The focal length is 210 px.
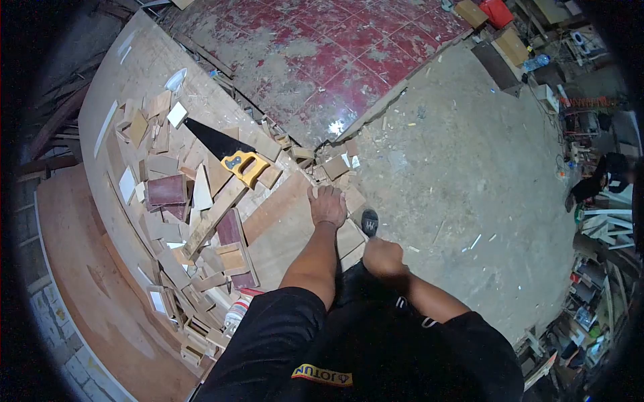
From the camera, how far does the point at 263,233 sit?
643mm

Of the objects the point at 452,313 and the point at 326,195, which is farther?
the point at 326,195

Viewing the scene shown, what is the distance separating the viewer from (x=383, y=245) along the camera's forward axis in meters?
0.456

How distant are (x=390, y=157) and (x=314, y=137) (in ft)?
1.667

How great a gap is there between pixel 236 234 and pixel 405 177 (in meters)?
1.111

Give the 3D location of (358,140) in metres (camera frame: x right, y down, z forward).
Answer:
(0.159, -0.432, 1.272)

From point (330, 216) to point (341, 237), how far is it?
0.090 metres

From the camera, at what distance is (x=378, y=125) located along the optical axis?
4.130ft

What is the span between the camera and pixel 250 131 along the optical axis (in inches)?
23.13

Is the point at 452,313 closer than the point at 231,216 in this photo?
Yes

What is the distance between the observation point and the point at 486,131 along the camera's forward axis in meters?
1.209

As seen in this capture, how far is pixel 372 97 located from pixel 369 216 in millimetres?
769

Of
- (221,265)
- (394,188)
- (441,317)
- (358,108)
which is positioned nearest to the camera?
(441,317)

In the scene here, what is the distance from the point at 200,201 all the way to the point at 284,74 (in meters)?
0.954

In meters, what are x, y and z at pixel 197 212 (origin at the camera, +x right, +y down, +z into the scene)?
(-0.488, 0.017, 0.626)

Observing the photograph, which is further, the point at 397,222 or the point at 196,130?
the point at 397,222

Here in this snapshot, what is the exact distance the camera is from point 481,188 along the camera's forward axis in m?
1.324

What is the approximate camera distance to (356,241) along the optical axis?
2.092 feet

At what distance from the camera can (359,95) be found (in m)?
1.097

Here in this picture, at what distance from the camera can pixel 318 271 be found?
341mm

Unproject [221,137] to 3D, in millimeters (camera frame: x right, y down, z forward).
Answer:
(-378, -238, 598)

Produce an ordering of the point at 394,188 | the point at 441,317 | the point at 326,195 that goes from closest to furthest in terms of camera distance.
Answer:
1. the point at 441,317
2. the point at 326,195
3. the point at 394,188

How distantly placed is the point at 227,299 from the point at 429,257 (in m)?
1.399
